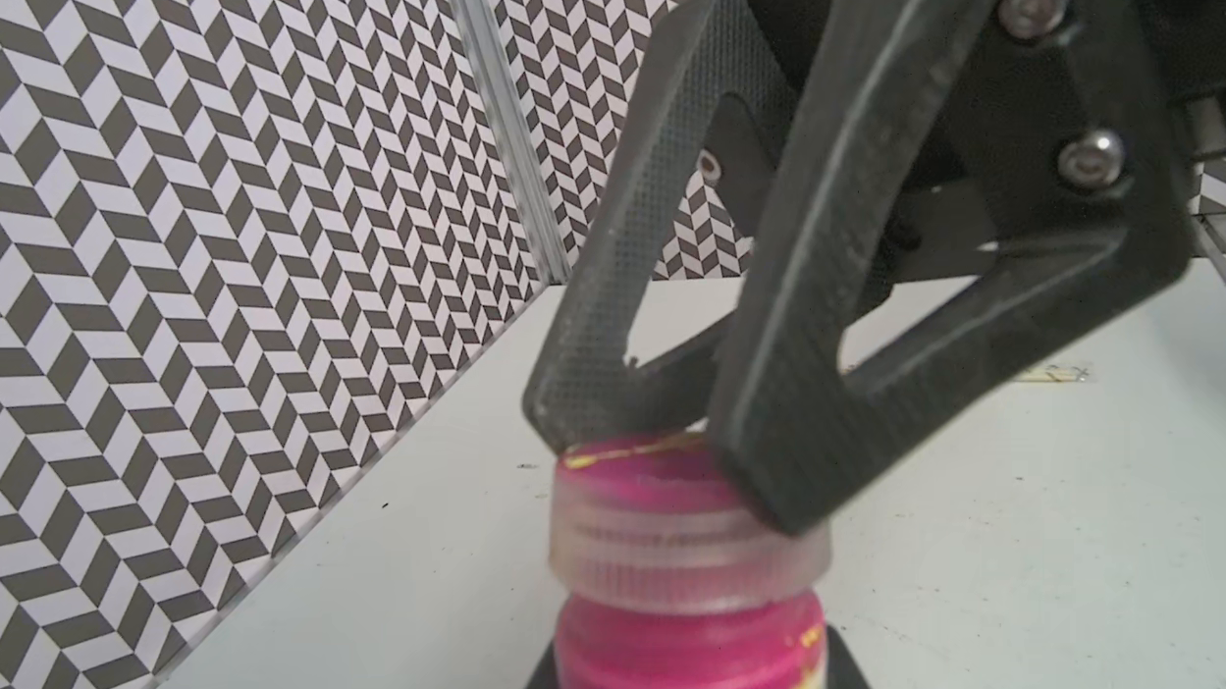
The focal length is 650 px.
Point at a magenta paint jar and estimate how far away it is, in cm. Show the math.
Pixel: (693, 625)
Edge pixels: (558, 624), (825, 624)
Span in pixels = 825 - 558 = 267 px
Actual span: about 3.0 cm
Distance = focal length * actual span / span in pixels = 650 * 3.0 / 267 = 7.3 cm
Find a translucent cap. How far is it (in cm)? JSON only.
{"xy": [660, 543], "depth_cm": 7.0}
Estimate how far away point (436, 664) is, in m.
0.394
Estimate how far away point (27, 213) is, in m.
0.394
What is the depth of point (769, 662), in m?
0.069
